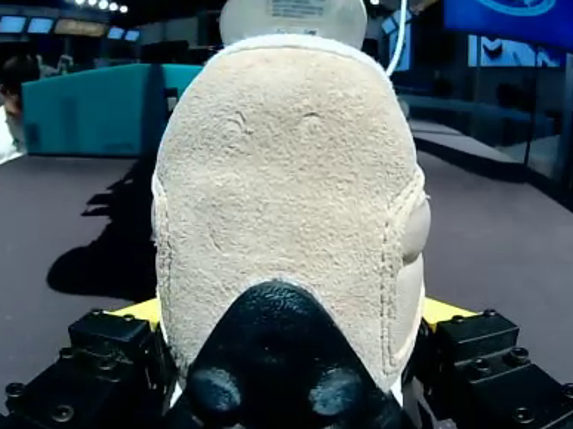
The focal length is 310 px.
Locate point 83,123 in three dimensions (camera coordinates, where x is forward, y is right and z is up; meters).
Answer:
(0.412, -0.328, 0.135)

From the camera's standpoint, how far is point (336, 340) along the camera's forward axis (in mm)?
65

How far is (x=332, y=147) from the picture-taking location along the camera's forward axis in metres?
0.074

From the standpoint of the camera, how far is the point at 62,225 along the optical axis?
0.228m

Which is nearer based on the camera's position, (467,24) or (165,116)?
(165,116)

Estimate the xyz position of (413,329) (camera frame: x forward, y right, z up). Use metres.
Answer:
(0.082, 0.036, -0.034)

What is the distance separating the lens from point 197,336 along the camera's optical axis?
0.248 ft

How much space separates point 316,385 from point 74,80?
528 mm

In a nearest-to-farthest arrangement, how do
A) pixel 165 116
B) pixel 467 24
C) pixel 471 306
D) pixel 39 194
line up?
pixel 471 306 < pixel 39 194 < pixel 165 116 < pixel 467 24

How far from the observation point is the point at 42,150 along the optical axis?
443 millimetres

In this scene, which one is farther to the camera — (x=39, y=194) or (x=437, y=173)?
(x=437, y=173)

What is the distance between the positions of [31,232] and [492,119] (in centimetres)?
306.1

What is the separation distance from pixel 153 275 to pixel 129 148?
31.5cm

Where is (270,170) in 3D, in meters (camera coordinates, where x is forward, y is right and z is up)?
(0.075, -0.004, 0.010)

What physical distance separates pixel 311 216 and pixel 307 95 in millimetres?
30

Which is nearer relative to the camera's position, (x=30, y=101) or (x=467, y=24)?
(x=30, y=101)

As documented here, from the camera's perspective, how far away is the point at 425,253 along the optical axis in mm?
208

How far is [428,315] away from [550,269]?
16.9 cm

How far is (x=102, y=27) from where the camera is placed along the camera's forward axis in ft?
13.559

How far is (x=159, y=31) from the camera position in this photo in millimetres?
4359

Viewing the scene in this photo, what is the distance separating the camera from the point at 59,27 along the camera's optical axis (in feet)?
12.110

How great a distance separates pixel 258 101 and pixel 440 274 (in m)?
0.168

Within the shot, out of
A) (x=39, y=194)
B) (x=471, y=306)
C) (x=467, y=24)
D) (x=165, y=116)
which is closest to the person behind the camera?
(x=471, y=306)
